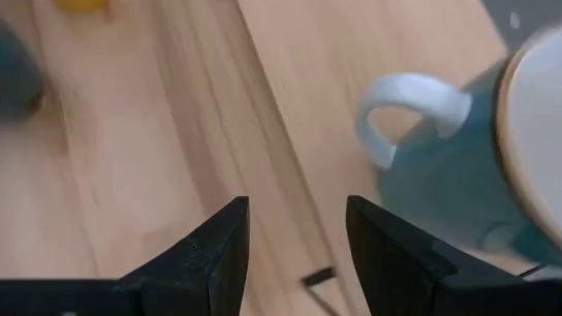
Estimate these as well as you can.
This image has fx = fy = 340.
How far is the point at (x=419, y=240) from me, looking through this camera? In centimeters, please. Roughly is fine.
8 cm.

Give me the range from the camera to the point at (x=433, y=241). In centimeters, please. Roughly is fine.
7 cm.

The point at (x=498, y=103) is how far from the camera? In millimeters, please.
121 mm.

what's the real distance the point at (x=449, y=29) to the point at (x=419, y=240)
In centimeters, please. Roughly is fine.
25 cm.

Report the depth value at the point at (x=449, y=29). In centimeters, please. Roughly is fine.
27 cm.

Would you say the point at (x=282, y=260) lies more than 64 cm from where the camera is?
No.

